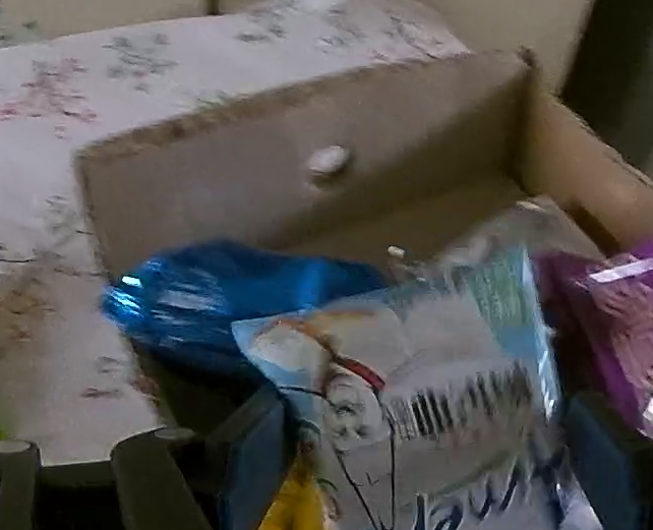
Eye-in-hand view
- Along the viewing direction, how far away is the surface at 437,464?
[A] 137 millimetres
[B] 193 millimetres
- [A] 137 millimetres
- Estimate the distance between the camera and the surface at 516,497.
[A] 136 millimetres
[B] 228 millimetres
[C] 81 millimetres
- [A] 136 millimetres
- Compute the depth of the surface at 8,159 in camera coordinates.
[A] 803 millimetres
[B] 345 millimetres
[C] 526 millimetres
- [B] 345 millimetres
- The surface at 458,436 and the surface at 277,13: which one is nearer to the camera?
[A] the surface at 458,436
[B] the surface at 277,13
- [A] the surface at 458,436
